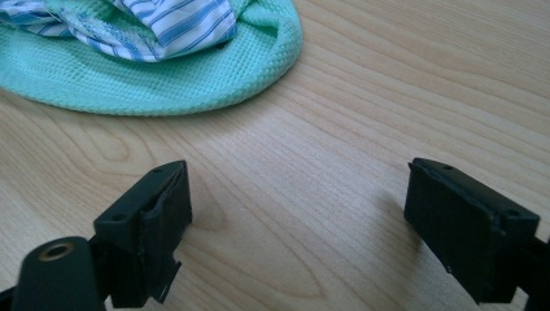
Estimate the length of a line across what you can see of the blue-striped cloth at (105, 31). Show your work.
Actual size ≈ 10.0 cm
Opposite edges: (30, 31), (235, 31)
Size in the image = 235 − 30 = 205 px
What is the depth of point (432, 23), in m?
0.157
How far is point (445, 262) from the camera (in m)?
0.072
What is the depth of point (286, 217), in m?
0.103
